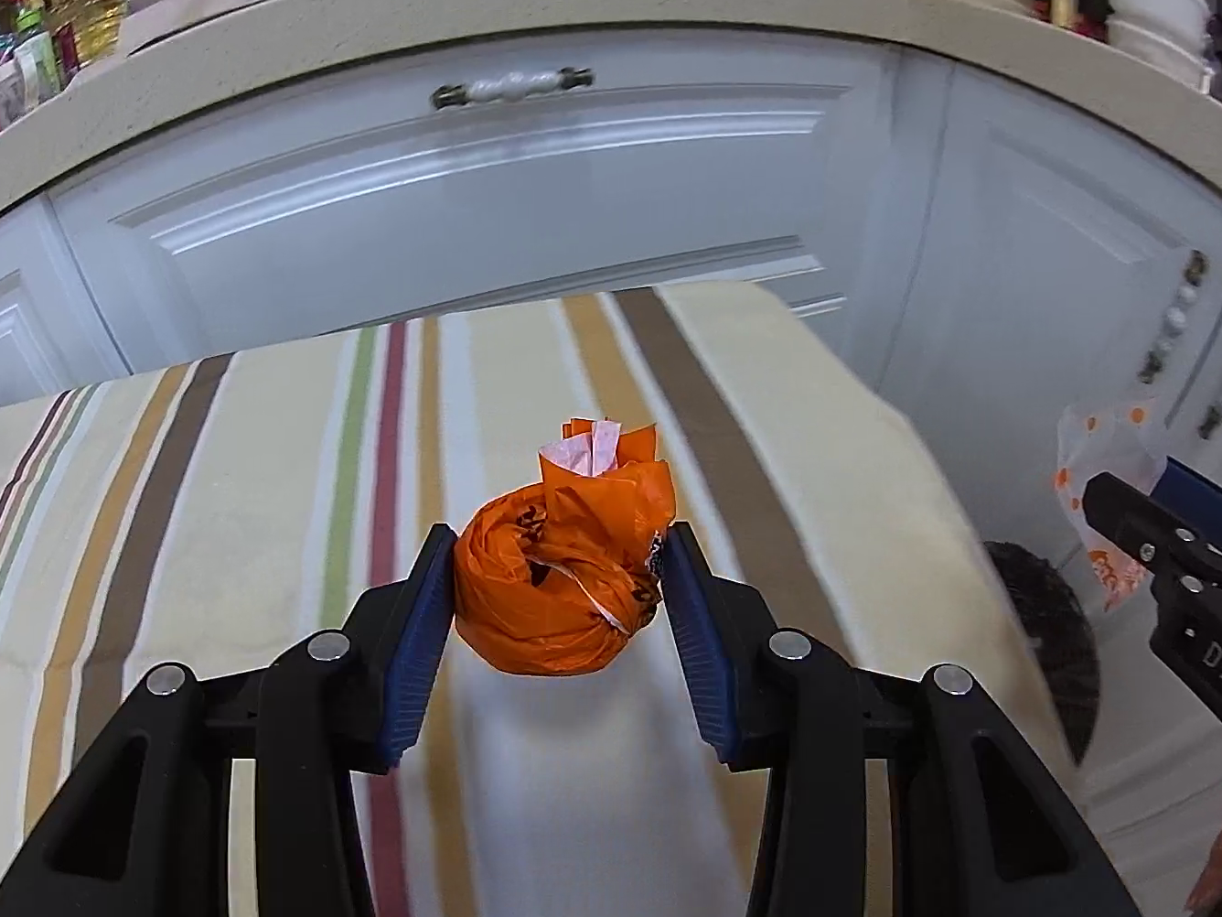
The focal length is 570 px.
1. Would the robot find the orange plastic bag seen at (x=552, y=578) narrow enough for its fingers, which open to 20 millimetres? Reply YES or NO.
NO
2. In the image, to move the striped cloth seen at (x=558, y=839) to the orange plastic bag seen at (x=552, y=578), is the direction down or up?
up
